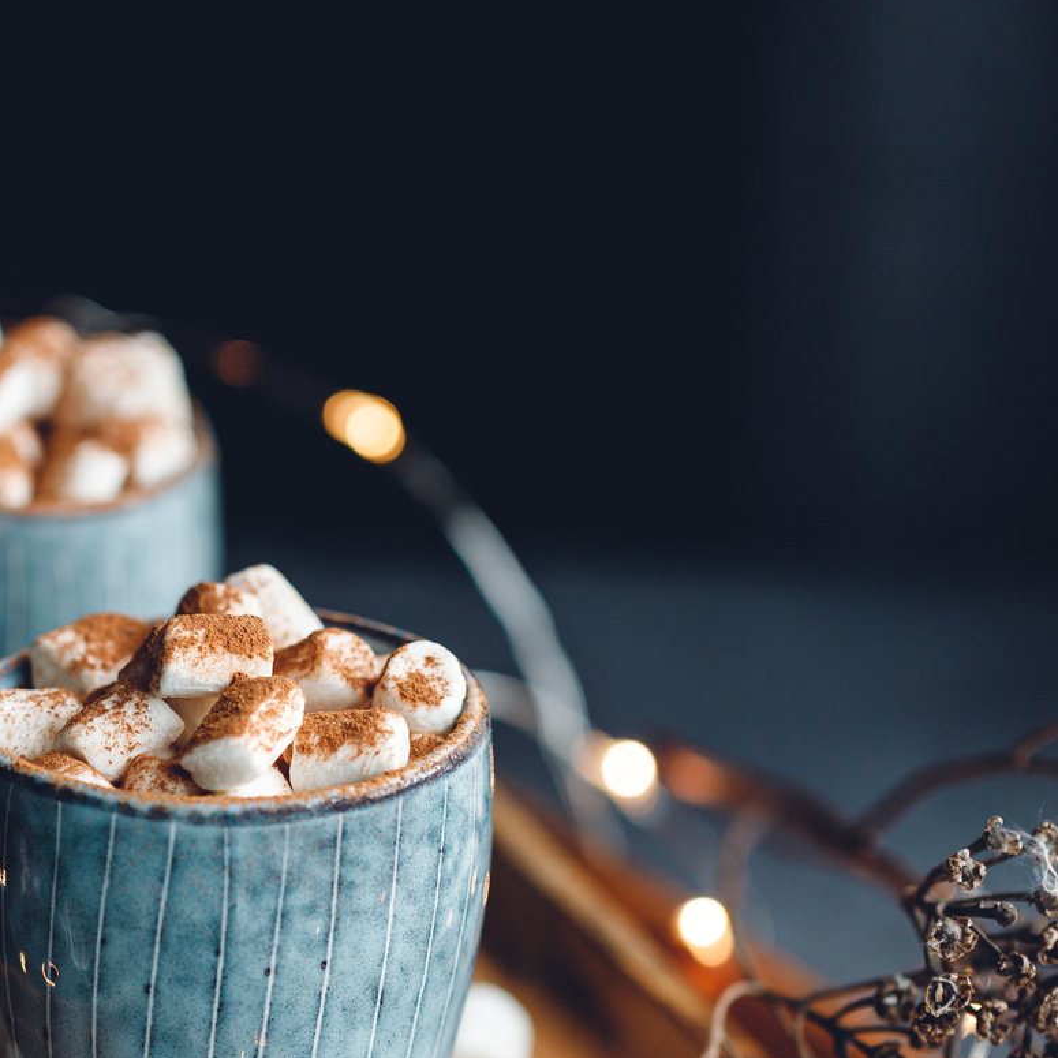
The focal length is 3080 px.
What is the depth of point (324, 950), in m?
0.450
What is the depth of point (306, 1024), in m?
0.455
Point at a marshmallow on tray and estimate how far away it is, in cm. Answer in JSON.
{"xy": [492, 1050], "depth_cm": 54.2}
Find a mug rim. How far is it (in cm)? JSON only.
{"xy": [223, 806], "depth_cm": 43.9}
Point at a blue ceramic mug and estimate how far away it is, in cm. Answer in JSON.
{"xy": [217, 998], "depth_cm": 45.0}
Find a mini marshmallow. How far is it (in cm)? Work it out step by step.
Location: (126, 382)
Opposite edges: (64, 384), (184, 380)
Span in pixels = sqrt((184 - 64)^2 + (384 - 380)^2) = 120 px
Physical span ≈ 2.2 cm
Distance = focal length * physical span / span in pixels = 3080 * 2.2 / 120 = 56.5 cm
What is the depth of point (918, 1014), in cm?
46.9
